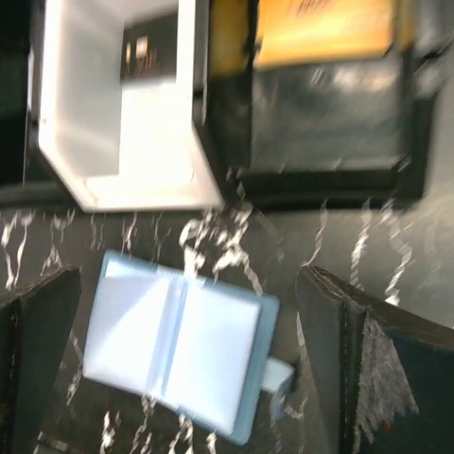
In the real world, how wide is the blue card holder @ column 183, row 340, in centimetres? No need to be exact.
I'd say 11 centimetres.
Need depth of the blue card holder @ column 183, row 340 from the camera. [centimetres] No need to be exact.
I'd say 28 centimetres.
